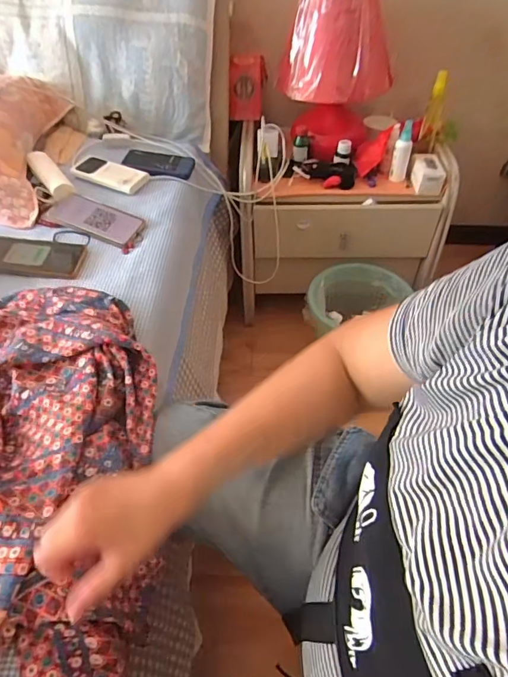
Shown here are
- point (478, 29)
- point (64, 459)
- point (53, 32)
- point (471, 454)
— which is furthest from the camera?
point (478, 29)

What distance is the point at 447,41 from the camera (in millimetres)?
1127

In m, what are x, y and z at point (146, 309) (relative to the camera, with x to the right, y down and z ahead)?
(-0.169, -0.045, 0.709)

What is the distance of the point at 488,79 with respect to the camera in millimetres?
1224

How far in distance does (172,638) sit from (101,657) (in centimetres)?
23.2

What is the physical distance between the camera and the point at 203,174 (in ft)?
3.190

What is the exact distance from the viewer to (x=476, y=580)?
0.798 feet

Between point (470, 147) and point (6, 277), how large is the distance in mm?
1342

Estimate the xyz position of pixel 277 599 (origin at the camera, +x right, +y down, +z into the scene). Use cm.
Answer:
(2.7, 30.5, 52.6)

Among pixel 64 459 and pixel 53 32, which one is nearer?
pixel 64 459

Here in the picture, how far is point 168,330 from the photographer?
0.784 meters

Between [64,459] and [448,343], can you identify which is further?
[64,459]

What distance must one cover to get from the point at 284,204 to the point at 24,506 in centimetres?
83.5

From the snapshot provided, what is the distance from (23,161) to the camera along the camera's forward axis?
86.2cm

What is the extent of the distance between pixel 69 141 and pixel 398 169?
2.453ft

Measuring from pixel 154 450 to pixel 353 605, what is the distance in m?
0.275

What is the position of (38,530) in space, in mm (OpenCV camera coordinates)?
(-201, 180, 421)

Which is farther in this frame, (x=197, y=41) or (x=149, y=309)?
(x=197, y=41)

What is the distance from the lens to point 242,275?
1186 millimetres

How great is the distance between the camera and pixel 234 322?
1.301m

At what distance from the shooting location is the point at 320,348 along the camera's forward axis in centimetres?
44.4

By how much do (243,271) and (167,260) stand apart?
0.404 metres

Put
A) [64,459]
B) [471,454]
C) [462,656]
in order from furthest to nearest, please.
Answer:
[64,459], [471,454], [462,656]
